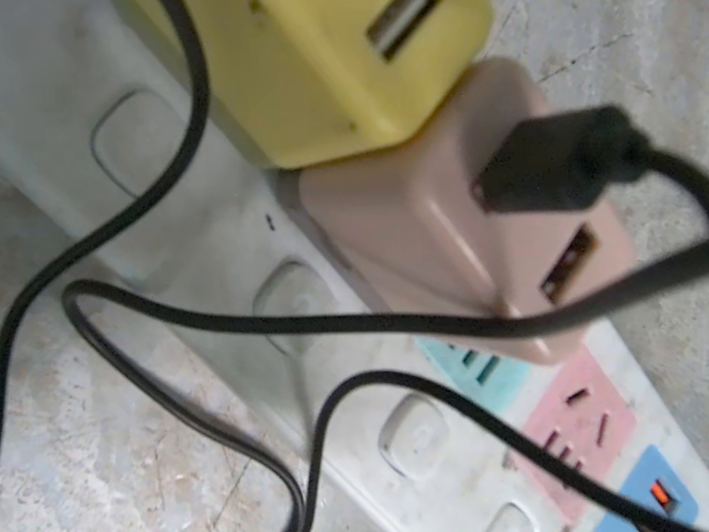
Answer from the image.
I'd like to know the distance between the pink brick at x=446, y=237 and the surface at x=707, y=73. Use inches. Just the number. 7.6
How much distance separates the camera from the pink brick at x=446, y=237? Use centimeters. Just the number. 8.5
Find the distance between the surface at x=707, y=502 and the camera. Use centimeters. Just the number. 20.6
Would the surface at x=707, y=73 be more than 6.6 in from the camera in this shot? Yes
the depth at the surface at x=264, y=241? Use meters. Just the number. 0.118
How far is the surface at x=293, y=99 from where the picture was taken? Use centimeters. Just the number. 8.2
